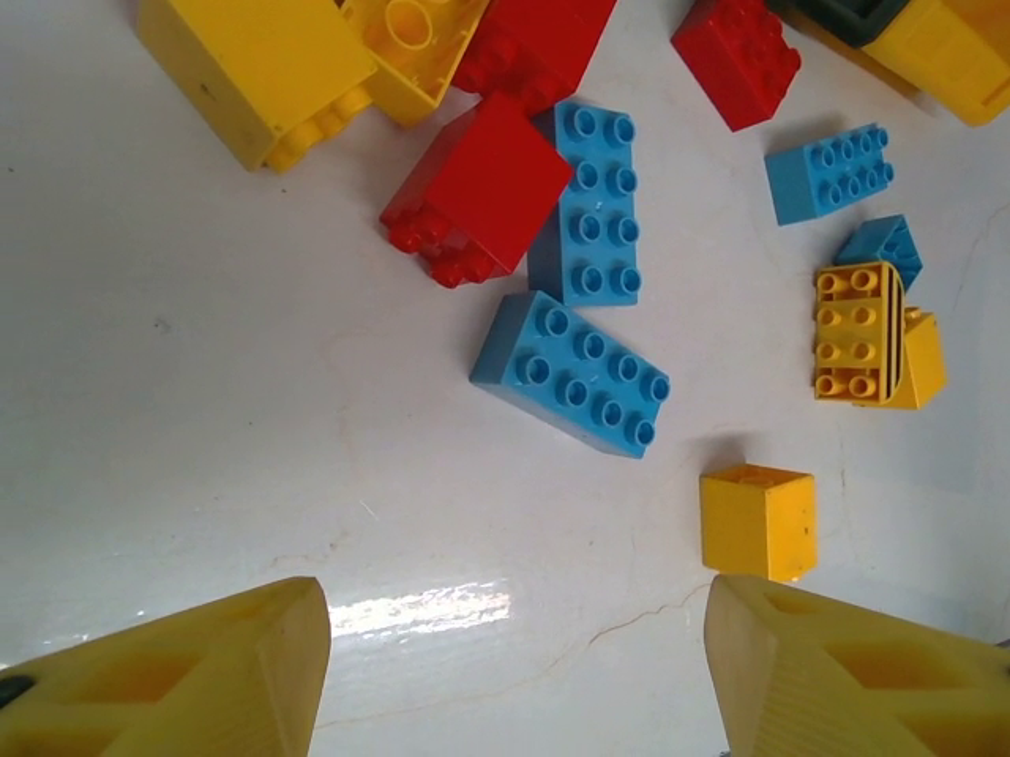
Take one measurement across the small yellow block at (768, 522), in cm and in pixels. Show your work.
Actual size ≈ 4.3 cm
Endpoints: (703, 522), (815, 522)
Size in the image = 815 − 703 = 112 px
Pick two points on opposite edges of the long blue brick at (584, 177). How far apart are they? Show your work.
Actual size ≈ 6.1 cm
Endpoints: (584, 104), (584, 305)
Size in the image = 305 − 104 = 201 px
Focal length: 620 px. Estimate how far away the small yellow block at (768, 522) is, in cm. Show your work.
Distance = focal length × actual size / size in the image = 620 × 4.3 / 112 = 23.8 cm
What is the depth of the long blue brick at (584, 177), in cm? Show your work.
Distance = focal length × actual size / size in the image = 620 × 6.1 / 201 = 18.8 cm
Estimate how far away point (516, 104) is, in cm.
18.3
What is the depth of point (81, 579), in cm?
14.2
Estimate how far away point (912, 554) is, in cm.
35.7
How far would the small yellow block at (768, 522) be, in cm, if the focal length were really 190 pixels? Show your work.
Distance = focal length × actual size / size in the image = 190 × 4.3 / 112 = 7.3 cm
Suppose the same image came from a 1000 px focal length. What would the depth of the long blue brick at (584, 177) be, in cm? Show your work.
Distance = focal length × actual size / size in the image = 1000 × 6.1 / 201 = 30.3 cm
